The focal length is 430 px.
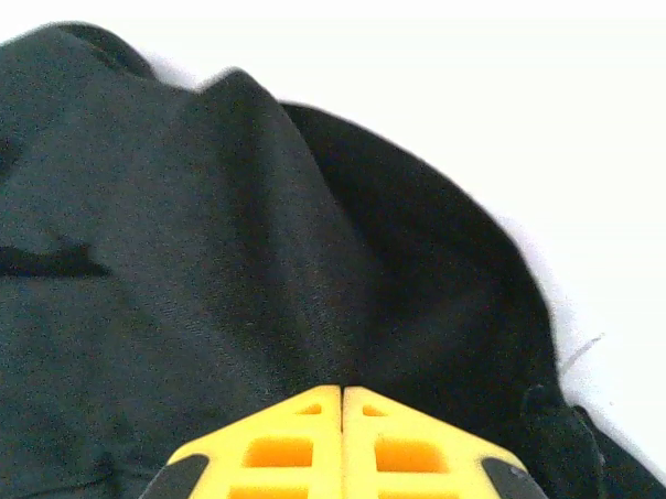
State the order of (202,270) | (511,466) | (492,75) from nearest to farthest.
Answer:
(511,466) → (202,270) → (492,75)

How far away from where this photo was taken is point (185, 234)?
12.2 cm

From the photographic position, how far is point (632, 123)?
128 mm

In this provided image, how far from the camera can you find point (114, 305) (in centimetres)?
14.4

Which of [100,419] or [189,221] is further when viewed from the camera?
[100,419]

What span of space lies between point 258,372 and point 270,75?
0.376ft

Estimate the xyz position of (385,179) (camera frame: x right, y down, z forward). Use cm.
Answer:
(1.8, -2.4, 14.8)

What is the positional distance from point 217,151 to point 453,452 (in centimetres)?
10.1

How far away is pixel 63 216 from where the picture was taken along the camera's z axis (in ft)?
0.478

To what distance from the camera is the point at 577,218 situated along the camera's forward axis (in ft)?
0.438

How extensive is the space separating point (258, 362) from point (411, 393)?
44mm

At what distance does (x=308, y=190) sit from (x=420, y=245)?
0.043m

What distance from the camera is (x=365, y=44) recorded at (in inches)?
6.14

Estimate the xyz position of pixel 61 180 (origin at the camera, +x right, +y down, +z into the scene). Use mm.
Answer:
(-92, -24, 147)

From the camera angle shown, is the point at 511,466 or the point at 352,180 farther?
the point at 352,180

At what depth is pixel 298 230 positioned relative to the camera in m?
0.121

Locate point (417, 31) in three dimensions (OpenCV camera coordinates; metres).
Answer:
(0.029, -0.076, 0.150)

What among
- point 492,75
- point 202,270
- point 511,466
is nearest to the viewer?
point 511,466

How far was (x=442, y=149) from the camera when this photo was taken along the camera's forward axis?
14.7cm

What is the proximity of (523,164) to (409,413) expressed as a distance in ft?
0.316

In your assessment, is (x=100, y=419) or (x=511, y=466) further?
(x=100, y=419)

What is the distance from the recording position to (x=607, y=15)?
0.130 m

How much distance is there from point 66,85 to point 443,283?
15.0 centimetres
